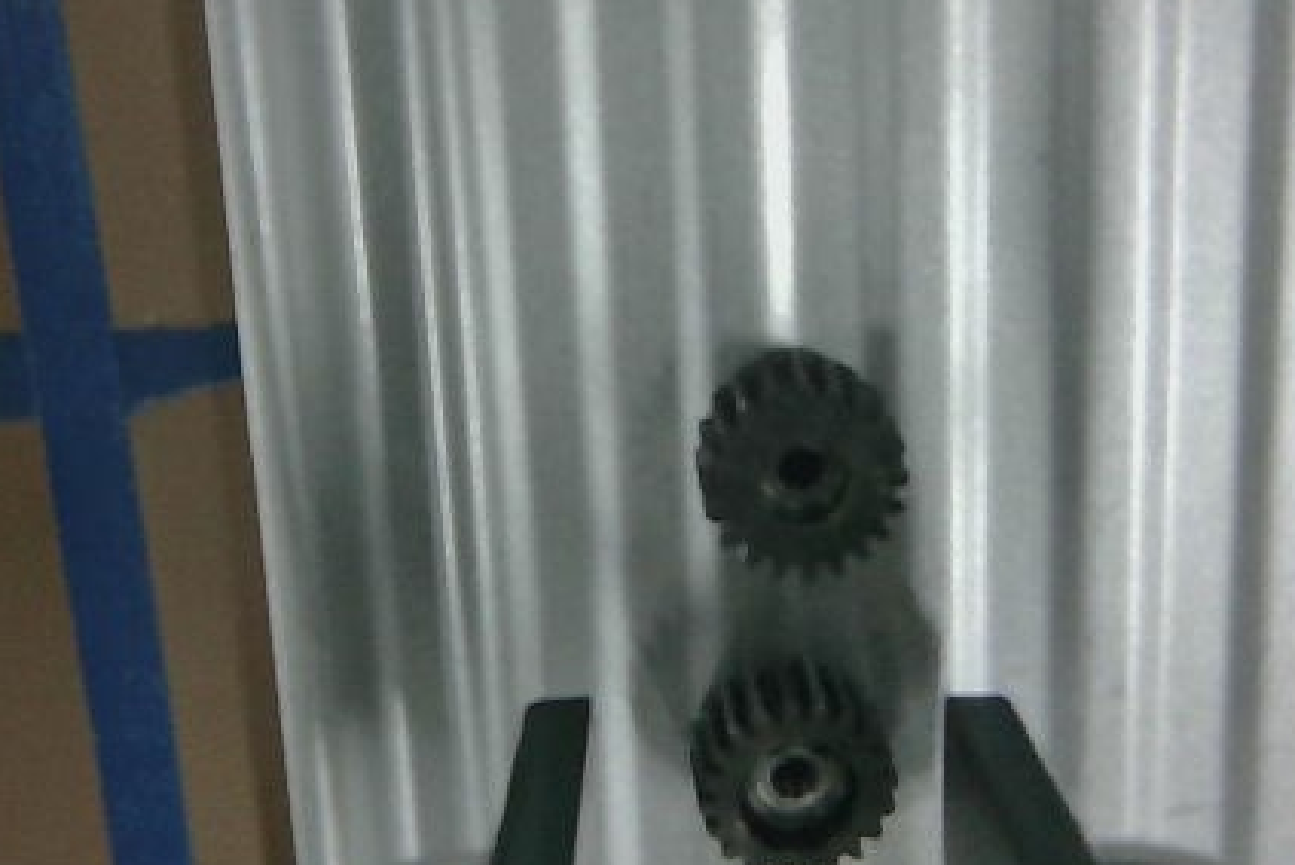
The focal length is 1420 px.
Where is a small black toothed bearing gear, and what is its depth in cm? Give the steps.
Pixel: (789, 750)
Opposite edges: (697, 794), (887, 746)
Apparent span = √((887 - 697)² + (794 - 746)²) = 196 px
Actual span ≈ 2.1 cm
Depth = focal length · actual span / apparent span = 1420 · 2.1 / 196 = 15.2 cm
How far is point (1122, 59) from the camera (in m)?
0.147
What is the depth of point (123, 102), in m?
0.153
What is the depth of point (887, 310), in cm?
15.3
